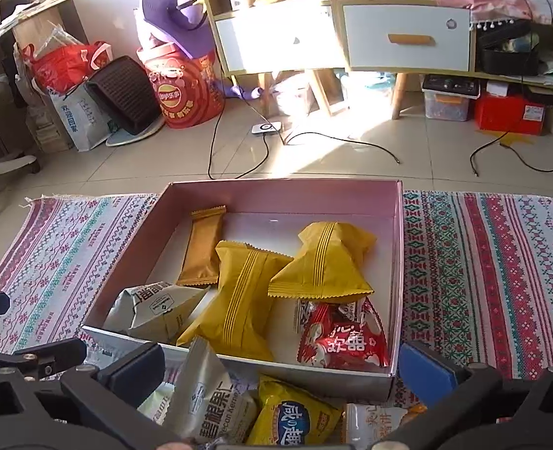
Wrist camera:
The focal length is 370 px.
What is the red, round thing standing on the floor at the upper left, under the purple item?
A red bucket-like container with printed labels
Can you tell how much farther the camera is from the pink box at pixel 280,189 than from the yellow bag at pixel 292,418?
17.4 cm.
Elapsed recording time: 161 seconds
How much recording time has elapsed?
161 seconds
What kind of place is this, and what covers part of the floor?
It's a room with a tiled floor partly covered by a colourful patterned mat.
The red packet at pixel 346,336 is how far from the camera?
23.4 cm.
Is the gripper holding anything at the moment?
It doesn't appear to be holding anything
